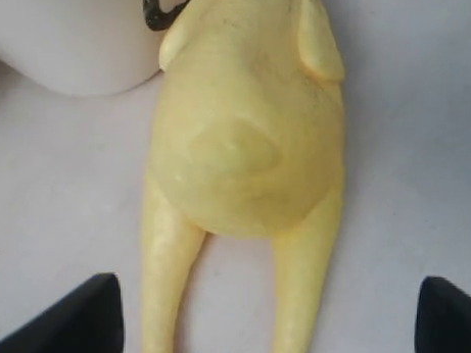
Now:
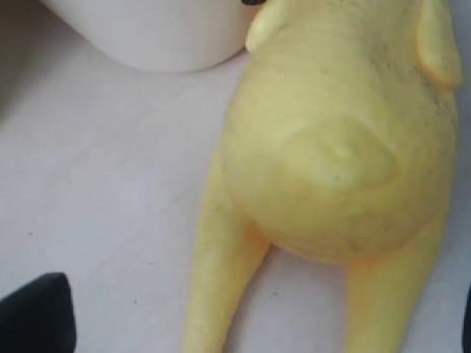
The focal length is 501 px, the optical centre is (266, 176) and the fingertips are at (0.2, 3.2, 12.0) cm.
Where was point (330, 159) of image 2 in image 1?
[224, 153]
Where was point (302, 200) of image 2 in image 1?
[211, 189]
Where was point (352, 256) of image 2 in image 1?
[265, 230]
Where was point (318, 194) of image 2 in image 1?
[221, 182]
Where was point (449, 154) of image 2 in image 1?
[331, 138]
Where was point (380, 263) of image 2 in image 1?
[292, 234]
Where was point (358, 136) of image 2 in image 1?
[243, 132]
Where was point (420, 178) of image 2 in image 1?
[303, 159]
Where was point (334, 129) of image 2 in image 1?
[224, 129]
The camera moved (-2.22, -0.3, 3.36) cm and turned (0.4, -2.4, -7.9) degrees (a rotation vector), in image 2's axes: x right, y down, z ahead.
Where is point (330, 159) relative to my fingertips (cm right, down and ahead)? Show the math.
Same point in image 1: (224, 153)
Lens distortion: small
Without the rotation = (224, 153) rotated by (-0.4, 2.4, 7.9) degrees = (248, 152)
Parallax in x = 248 - 330 = -82 px
Pixels from centre = 248 - 266 = -18 px
Depth = (focal length * move right - pixels from centre * move ahead) / parallax = (501 * (-2.22) - (-18) * 3.36) / (-82) = (-1112.22 - (-60.48)) / (-82) = -1051.74 / (-82) = 12.8 cm
Right of the camera = (x - centre x) * depth / focal length = (330 - 266) * 12.8 / 501 = 1.6 cm
Down from the camera = (y - centre y) * depth / focal length = (159 - 176) * 12.8 / 501 = -0.4 cm
Offset = (right, down, depth) - fingertips = (1.6, -0.4, 12.8) - (0.2, 3.2, 12.0) = (1.4, -3.6, 0.8) cm
Between the fingers? no
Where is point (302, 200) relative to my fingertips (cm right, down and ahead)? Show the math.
Same point in image 1: (211, 189)
Lens distortion: small
Without the rotation = (211, 189) rotated by (-0.4, 2.4, 7.9) degrees = (231, 186)
Parallax in x = 231 - 302 = -71 px
Pixels from centre = 231 - 266 = -35 px
Depth = (focal length * move right - pixels from centre * move ahead) / parallax = (501 * (-2.22) - (-35) * 3.36) / (-71) = (-1112.22 - (-117.6)) / (-71) = -994.62 / (-71) = 14.0 cm
Right of the camera = (x - centre x) * depth / focal length = (302 - 266) * 14.0 / 501 = 1.0 cm
Down from the camera = (y - centre y) * depth / focal length = (200 - 176) * 14.0 / 501 = 0.7 cm
Offset = (right, down, depth) - fingertips = (1.0, 0.7, 14.0) - (0.2, 3.2, 12.0) = (0.8, -2.5, 2.0) cm
Between the fingers? no
